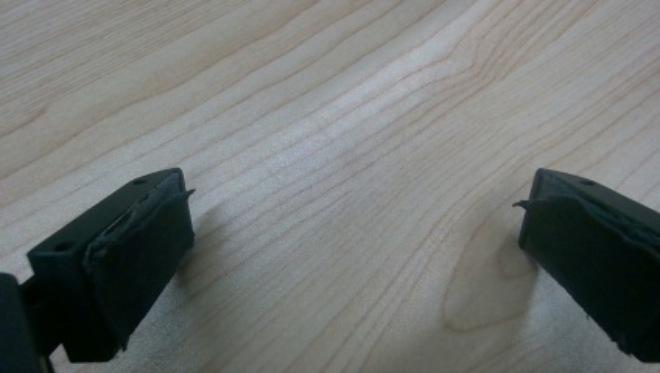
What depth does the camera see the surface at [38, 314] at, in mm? approximately 52 millimetres
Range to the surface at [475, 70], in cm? approximately 12.7 centimetres
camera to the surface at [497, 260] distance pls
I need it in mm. approximately 101 millimetres
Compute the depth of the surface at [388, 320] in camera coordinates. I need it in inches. approximately 3.7 inches
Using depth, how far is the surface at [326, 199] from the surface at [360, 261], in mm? approximately 22 millimetres
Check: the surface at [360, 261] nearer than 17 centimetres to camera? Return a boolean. true
